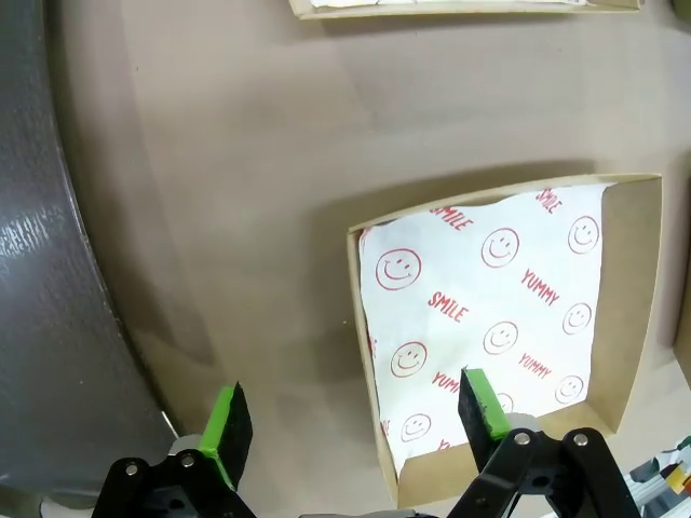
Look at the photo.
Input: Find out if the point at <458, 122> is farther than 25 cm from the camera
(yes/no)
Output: no
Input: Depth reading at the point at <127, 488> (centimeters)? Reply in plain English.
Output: Measured from the camera, the point at <127, 488> is 7.9 cm away.
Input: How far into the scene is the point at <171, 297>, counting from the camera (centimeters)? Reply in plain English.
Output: The point at <171, 297> appears at a camera distance of 15.0 cm.
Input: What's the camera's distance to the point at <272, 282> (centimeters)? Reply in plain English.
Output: The point at <272, 282> sits 15.1 cm from the camera.
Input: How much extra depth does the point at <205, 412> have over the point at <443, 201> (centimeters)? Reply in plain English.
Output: From the camera, the point at <205, 412> is more distant than the point at <443, 201> by 3.4 cm.
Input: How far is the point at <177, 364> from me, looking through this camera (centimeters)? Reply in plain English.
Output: The z-distance from the camera to the point at <177, 364> is 16.0 cm.
